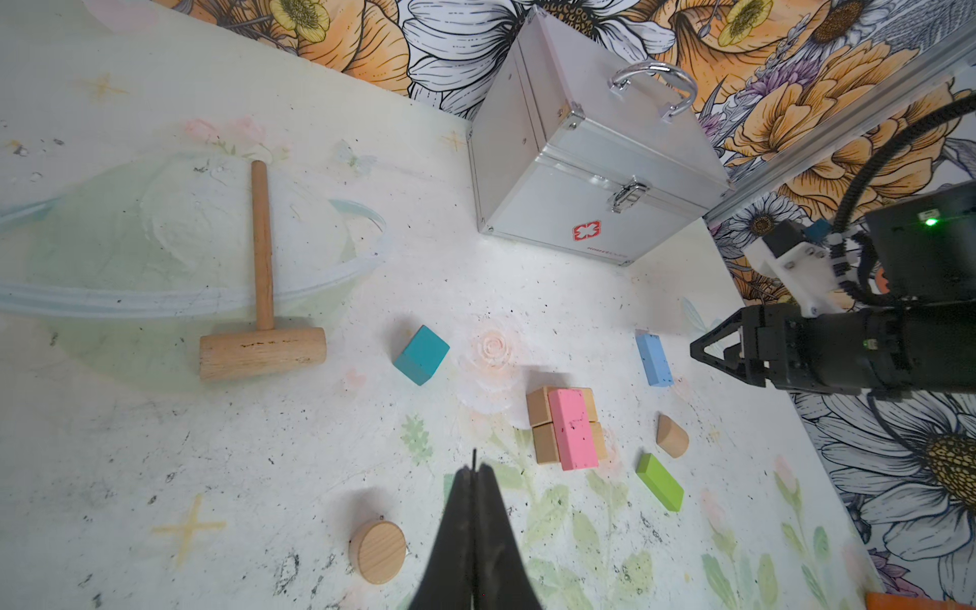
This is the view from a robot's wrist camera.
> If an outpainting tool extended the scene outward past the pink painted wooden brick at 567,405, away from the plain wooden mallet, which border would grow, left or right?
right
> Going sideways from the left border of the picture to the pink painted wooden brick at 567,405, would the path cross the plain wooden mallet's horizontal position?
yes
